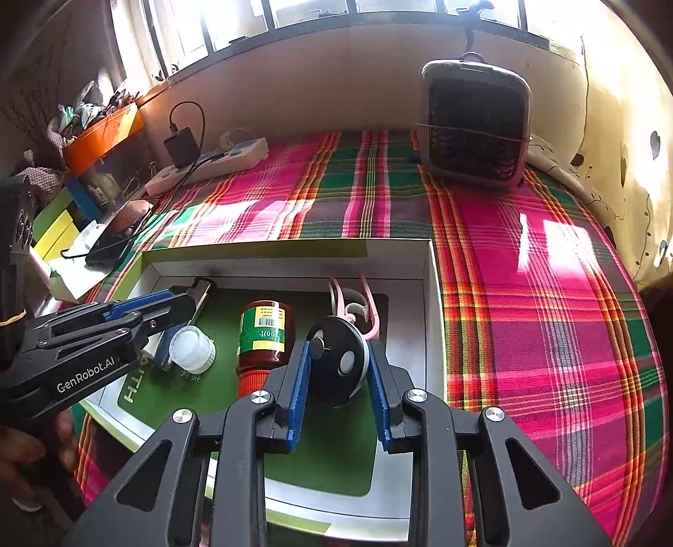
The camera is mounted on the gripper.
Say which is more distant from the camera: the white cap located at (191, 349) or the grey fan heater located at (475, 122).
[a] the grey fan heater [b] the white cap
a
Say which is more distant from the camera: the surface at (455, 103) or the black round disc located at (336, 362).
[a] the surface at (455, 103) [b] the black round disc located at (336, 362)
a
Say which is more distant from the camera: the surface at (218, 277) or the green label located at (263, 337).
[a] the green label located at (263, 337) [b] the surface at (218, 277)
b
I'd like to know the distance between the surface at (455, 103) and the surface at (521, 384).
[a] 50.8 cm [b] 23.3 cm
b
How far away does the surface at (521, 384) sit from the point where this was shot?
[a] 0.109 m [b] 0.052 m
a
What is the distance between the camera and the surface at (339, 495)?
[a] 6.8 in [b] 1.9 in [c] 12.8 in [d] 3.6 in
d
